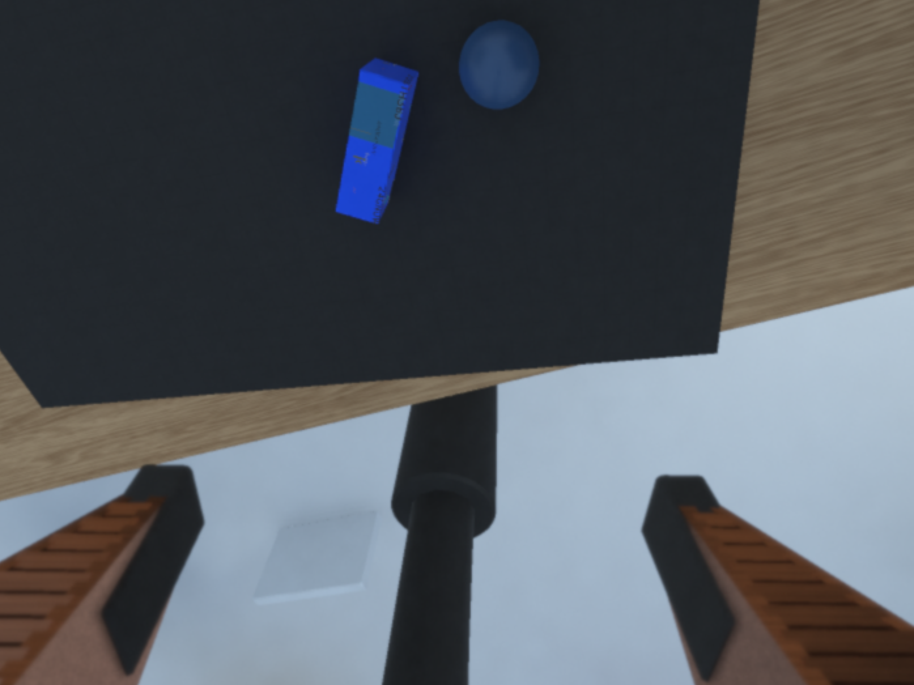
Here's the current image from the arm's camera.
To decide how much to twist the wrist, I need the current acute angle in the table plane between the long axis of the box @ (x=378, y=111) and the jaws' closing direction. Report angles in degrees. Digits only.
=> 77
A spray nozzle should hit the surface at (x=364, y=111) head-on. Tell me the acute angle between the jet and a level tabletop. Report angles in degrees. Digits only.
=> 90
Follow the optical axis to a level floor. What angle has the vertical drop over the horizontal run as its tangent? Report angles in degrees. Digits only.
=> 55
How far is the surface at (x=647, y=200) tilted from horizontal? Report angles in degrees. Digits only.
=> 0
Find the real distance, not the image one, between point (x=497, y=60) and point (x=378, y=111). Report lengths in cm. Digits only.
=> 6.2
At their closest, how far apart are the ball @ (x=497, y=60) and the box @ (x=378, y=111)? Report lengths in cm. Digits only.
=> 2.3
